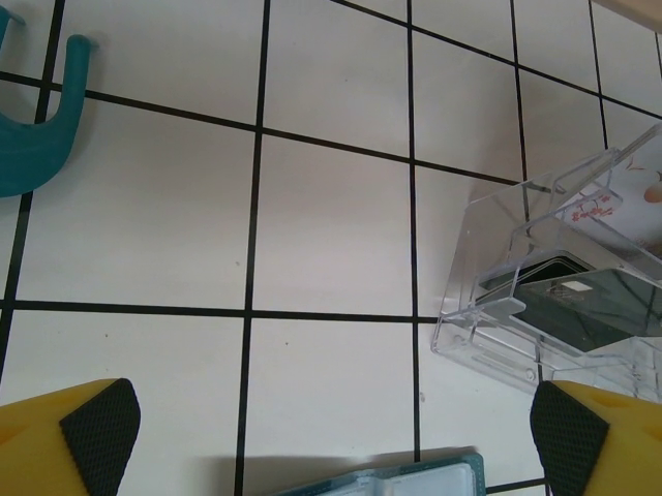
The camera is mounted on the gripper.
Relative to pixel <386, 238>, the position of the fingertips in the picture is lower.
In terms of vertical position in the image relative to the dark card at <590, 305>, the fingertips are further down.
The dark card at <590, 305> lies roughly 0.176 metres from the fingertips.
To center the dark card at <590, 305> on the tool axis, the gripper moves 0.132 metres to the right and 0.046 metres down.
